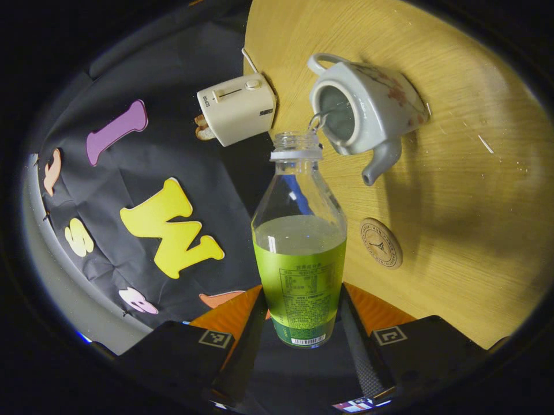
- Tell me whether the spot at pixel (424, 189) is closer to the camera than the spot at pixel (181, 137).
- Yes.
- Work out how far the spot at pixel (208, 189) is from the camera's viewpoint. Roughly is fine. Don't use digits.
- Four hundred eighty-six millimetres.
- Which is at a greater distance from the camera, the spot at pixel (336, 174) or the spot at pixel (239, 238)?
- The spot at pixel (239, 238).
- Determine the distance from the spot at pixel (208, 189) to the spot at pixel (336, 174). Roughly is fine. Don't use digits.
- Three hundred forty-eight millimetres.
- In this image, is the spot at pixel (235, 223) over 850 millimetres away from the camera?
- No.
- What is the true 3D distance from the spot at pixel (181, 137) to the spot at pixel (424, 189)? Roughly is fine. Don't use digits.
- Five hundred fifty-five millimetres.
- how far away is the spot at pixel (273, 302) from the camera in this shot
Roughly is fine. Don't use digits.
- One hundred four millimetres.
